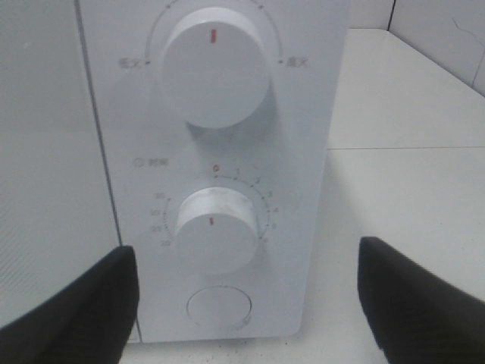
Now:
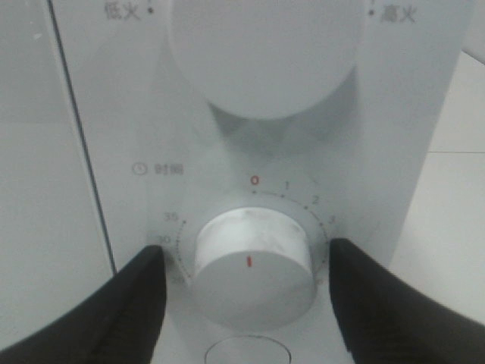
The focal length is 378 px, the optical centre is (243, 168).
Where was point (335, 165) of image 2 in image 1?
[268, 156]
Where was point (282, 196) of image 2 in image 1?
[235, 178]
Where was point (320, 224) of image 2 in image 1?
[262, 197]
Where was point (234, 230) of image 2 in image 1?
[203, 201]
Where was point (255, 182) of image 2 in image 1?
[216, 169]
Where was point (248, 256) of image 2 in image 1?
[211, 217]
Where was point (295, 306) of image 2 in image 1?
[245, 252]
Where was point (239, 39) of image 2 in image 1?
[198, 83]
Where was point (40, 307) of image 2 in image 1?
[64, 267]
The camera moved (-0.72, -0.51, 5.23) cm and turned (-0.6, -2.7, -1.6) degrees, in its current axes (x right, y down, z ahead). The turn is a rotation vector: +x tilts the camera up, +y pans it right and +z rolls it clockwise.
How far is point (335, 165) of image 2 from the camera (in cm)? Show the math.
In image 1: (268, 156)
Lens distortion: small
Without the rotation = (268, 156) rotated by (0.6, 2.7, 1.6) degrees = (286, 153)
Shift in x = 286 - 335 = -49 px
Pixels from centre = 286 - 243 = 43 px
Depth = (focal length * move right - pixels from centre * move ahead) / shift = (378 * (-0.72) - 43 * 5.23) / (-49) = (-272.16 - 224.89) / (-49) = -497.05 / (-49) = 10.1 cm
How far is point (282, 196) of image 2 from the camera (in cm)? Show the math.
In image 1: (235, 178)
Lens distortion: small
Without the rotation = (235, 178) rotated by (0.6, 2.7, 1.6) degrees = (253, 174)
Shift in x = 253 - 282 = -29 px
Pixels from centre = 253 - 243 = 10 px
Depth = (focal length * move right - pixels from centre * move ahead) / shift = (378 * (-0.72) - 10 * 5.23) / (-29) = (-272.16 - 52.3) / (-29) = -324.46 / (-29) = 11.2 cm
